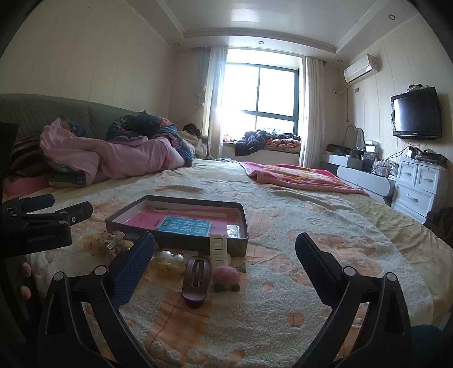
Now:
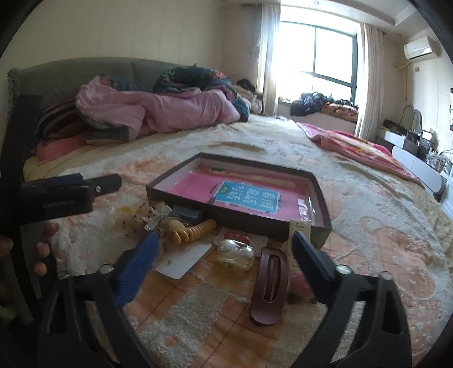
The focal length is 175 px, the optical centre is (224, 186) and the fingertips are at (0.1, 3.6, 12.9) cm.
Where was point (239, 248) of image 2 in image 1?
[173, 256]
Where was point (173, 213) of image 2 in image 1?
[126, 237]
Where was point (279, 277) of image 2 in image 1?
[202, 272]
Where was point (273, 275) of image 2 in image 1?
[199, 272]
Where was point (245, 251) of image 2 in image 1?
[177, 257]
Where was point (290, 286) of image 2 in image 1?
[213, 278]
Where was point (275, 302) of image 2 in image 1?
[199, 287]
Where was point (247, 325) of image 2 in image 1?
[184, 308]
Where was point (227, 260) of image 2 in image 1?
[165, 263]
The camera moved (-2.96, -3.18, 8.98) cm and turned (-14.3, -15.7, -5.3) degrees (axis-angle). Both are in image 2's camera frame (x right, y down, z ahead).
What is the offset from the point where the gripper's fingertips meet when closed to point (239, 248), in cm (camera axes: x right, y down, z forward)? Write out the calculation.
In image 1: (173, 256)
Lens distortion: too large to triangulate
Depth by eye ~ 18.5 cm
Right of the camera ~ 1.7 cm
Down from the camera ~ 6.9 cm
From the fingertips = (right, down, depth) - fingertips = (1.7, 6.9, 18.5) - (0.1, 3.6, 12.9) = (1.6, 3.3, 5.6) cm
Would closing now pinch that exact spot? no
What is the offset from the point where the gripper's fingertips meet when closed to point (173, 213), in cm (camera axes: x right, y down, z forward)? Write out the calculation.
In image 1: (126, 237)
Lens distortion: too large to triangulate
Depth by eye ~ 22.9 cm
Right of the camera ~ -7.0 cm
Down from the camera ~ 3.8 cm
From the fingertips = (right, down, depth) - fingertips = (-7.0, 3.8, 22.9) - (0.1, 3.6, 12.9) = (-7.1, 0.2, 10.0) cm
Would closing now pinch that exact spot? no
